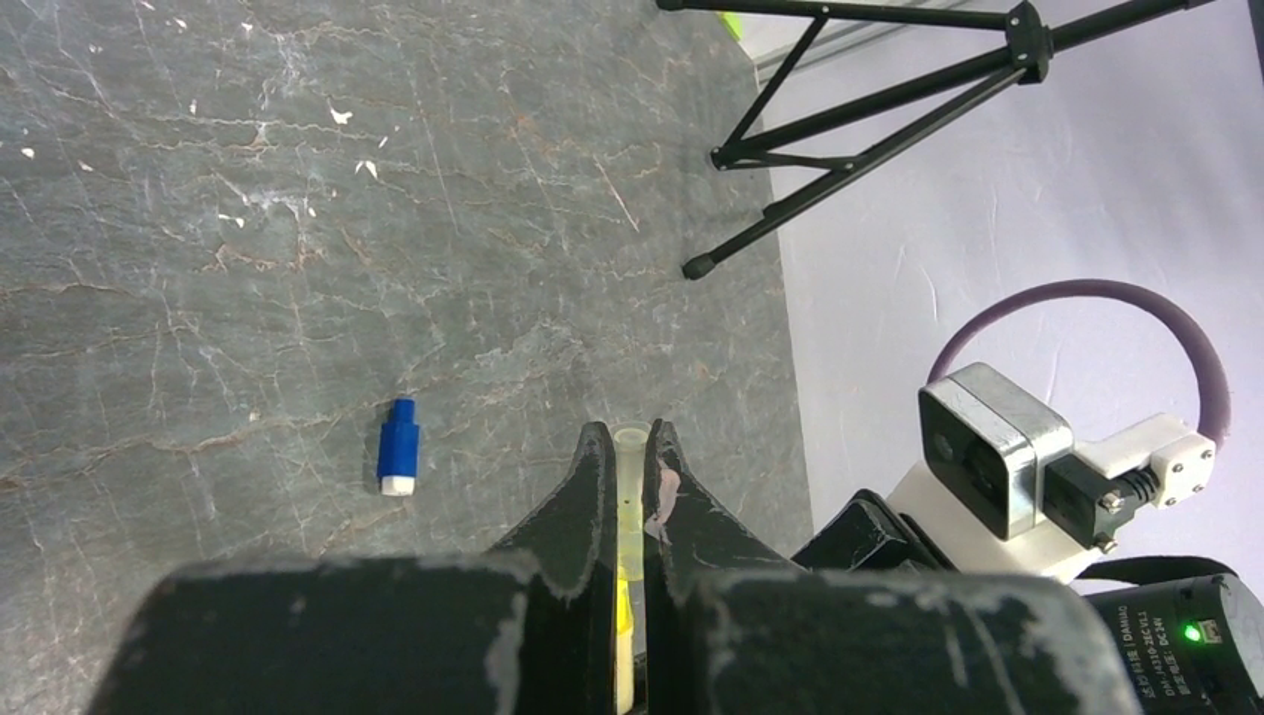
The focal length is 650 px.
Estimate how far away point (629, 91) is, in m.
0.531
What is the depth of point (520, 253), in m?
0.381
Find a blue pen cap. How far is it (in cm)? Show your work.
Position in the image: (401, 432)
Edges: (393, 494), (405, 398)
Apparent span = √((405 − 393)² + (494 − 398)²) = 97 px
Real span ≈ 4.2 cm
Depth = focal length × real span ÷ apparent span = 650 × 4.2 ÷ 97 = 28.1 cm
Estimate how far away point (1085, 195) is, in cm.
67.7
